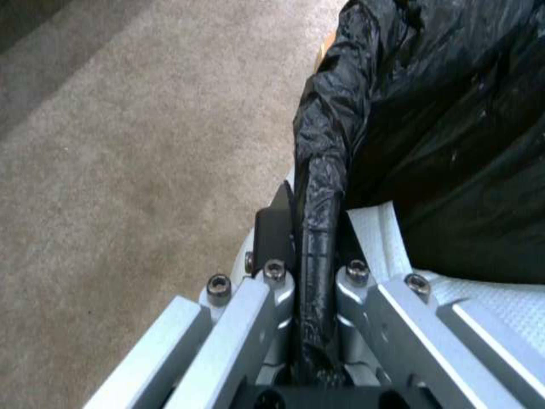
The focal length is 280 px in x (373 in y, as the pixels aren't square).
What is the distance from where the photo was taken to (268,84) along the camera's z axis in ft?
1.868

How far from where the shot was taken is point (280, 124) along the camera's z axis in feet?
1.753

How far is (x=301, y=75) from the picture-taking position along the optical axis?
596 mm

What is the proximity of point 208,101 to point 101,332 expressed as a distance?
332 mm

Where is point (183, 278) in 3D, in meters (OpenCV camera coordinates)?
(-0.126, 0.079, 0.396)

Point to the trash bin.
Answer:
(443, 141)

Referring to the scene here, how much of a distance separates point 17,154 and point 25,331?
0.696 feet

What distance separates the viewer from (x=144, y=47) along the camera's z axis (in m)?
0.553

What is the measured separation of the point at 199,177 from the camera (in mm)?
462

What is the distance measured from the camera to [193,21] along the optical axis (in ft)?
1.990

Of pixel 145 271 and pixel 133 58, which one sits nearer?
pixel 145 271

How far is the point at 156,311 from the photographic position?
37.4 cm

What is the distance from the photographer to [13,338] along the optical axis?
1.103ft

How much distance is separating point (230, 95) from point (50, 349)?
40.2 cm

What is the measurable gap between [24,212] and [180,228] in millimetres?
217

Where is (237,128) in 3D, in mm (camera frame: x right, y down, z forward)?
(-63, -105, 514)

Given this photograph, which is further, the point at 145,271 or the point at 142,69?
the point at 142,69
